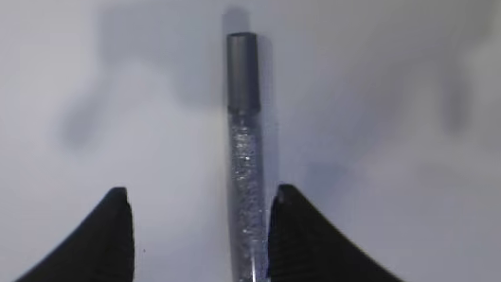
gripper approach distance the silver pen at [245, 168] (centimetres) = 6.5
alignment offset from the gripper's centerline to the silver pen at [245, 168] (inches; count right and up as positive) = [+0.8, -1.3]
